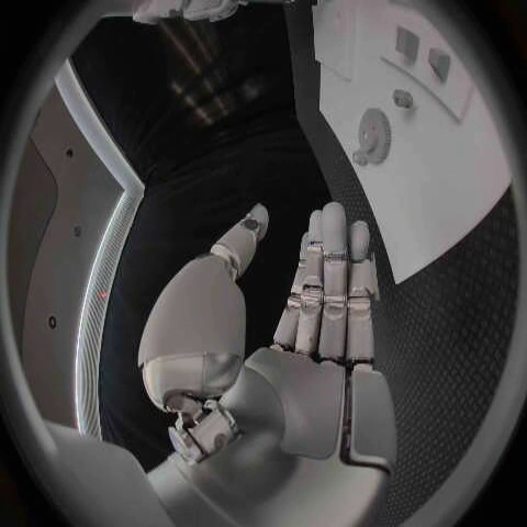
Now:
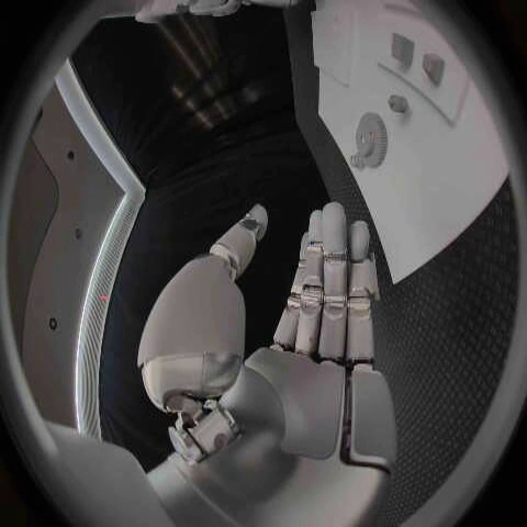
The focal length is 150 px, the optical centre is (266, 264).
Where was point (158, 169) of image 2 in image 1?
[158, 167]
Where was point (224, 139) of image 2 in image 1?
[224, 136]
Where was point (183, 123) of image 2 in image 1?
[183, 120]
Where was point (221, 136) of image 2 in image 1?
[220, 133]
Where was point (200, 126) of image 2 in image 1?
[199, 122]
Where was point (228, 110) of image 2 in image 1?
[228, 106]
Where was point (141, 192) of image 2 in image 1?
[140, 190]
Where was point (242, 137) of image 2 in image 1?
[241, 134]
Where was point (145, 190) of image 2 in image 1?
[144, 187]
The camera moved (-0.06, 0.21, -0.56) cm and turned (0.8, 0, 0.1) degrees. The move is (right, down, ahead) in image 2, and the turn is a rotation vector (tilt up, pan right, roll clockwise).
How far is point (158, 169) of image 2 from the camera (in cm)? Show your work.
Same point in image 1: (158, 167)
Lens distortion: too large to triangulate
Depth by eye ≈ 153.2 cm
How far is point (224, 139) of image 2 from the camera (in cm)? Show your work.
Same point in image 1: (224, 136)
Lens distortion: too large to triangulate
Depth by eye ≈ 129.2 cm
